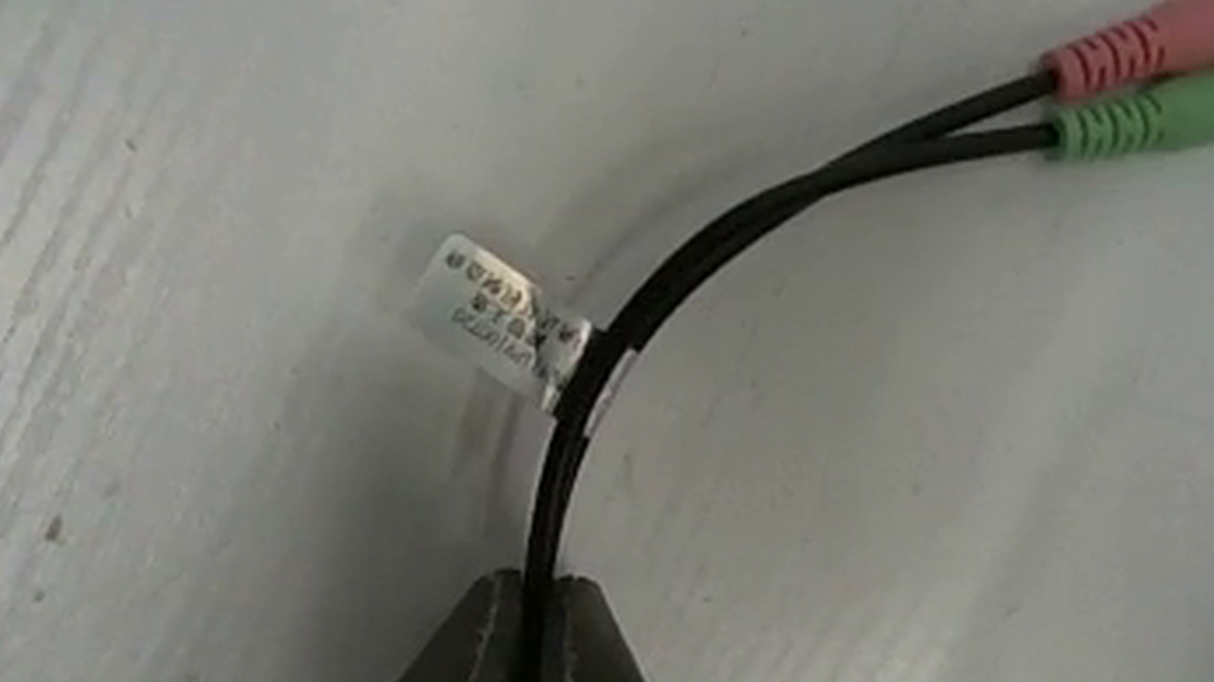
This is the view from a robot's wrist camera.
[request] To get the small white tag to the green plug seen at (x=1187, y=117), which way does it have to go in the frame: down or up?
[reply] up
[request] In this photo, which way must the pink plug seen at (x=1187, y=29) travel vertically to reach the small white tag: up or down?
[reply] down
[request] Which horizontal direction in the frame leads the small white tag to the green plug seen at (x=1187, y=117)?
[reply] right
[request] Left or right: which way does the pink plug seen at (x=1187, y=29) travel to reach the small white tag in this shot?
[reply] left
